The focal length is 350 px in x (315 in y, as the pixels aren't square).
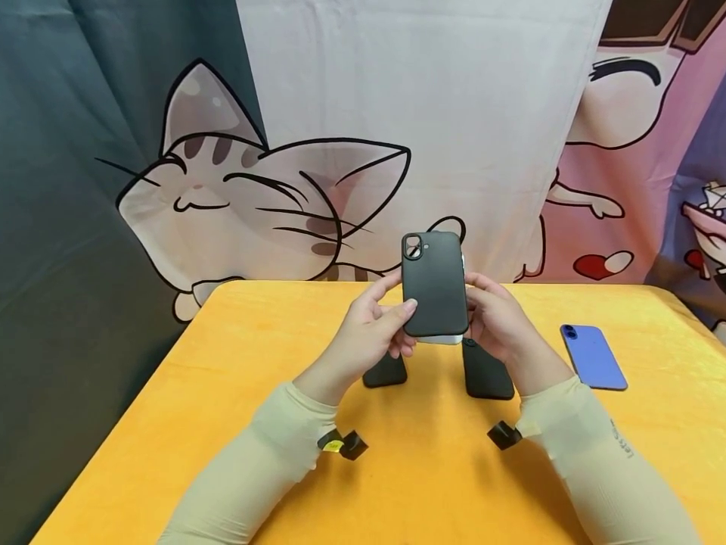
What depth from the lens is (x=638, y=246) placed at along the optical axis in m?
0.70

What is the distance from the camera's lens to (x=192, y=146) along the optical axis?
2.133 ft

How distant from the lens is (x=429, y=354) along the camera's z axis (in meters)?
0.62

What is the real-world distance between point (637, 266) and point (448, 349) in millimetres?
480

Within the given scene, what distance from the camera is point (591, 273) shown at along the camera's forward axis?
744 mm

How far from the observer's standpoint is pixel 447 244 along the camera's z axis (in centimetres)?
43.5

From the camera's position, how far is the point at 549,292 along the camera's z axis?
0.75 meters

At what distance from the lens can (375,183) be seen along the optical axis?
65.5 cm

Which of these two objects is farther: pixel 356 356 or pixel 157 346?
pixel 157 346

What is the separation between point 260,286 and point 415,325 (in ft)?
1.75

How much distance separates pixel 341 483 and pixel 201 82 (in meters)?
0.70

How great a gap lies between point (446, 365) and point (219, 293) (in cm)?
53.0

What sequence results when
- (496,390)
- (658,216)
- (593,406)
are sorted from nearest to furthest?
1. (593,406)
2. (496,390)
3. (658,216)

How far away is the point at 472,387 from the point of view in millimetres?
552

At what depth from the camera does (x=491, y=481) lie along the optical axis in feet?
1.46

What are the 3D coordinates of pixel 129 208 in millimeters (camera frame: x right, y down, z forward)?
(-391, -120, 611)

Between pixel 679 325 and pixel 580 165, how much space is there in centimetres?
38.6

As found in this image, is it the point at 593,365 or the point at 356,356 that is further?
the point at 593,365

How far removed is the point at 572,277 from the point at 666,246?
0.17 m

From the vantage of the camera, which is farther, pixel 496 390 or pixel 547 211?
pixel 547 211

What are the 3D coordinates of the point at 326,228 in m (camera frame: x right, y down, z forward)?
(-0.075, -0.101, 0.739)

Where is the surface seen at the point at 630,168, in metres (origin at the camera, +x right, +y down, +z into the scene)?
(0.451, -0.194, 0.573)

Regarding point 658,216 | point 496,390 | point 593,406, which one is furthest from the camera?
point 658,216
